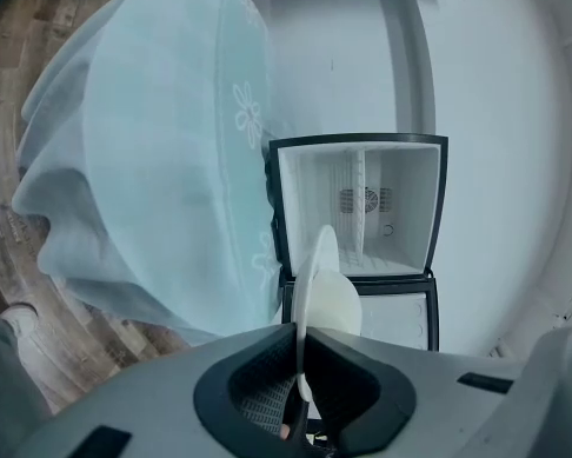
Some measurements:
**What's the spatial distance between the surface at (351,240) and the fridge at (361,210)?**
8.9 in

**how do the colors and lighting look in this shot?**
the image has a cool, bluish tint and looks a bit dim and soft.

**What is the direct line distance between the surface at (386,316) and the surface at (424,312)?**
4.5 in

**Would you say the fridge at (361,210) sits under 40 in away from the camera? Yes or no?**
yes

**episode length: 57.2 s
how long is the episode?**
the episode is 57.2 seconds long.

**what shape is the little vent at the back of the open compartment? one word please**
round

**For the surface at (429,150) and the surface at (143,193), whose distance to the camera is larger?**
the surface at (429,150)

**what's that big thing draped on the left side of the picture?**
it's a light blue cloth with white flower outlines on it.

